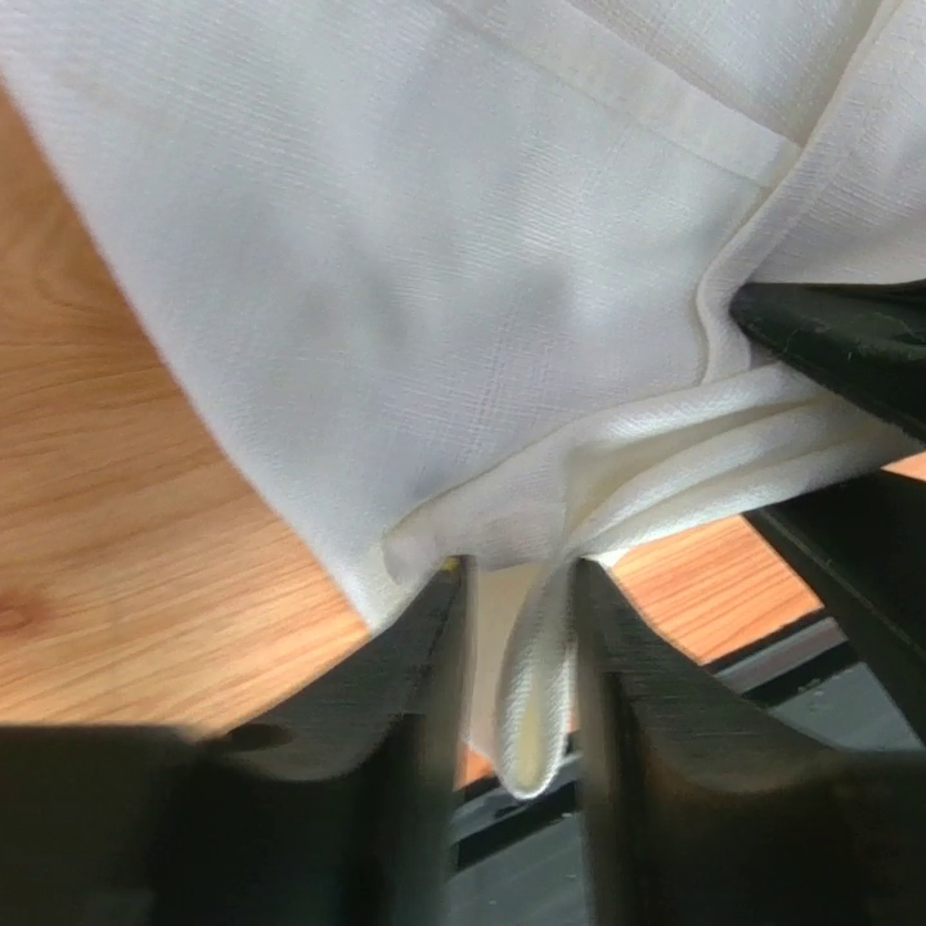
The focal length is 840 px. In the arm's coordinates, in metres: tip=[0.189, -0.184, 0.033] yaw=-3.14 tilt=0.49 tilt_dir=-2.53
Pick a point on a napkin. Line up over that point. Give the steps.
Napkin: at (466, 251)
Spot straight below the gripper: (522, 577)
Offset right in the image ≈ 0.000 m
Offset up in the image ≈ 0.052 m
Image right, in the arm's axes = (cos(yaw), sin(yaw)) = (cos(-3.14), sin(-3.14)) = (-1.000, -0.002)
Image up, in the arm's axes = (-sin(yaw), cos(yaw)) = (0.002, -1.000)
Move = offset right × image right + offset up × image up = 0.000 × (-1.000, -0.002) + 0.052 × (0.002, -1.000) = (0.000, -0.052) m
Goal = tip + move = (0.189, -0.184) + (0.000, -0.052) = (0.189, -0.236) m
Distance to move = √(0.000² + (-0.052)²) = 0.052 m
Lined up before moving (within 0.02 m)? 0.052 ≥ 0.02, so no
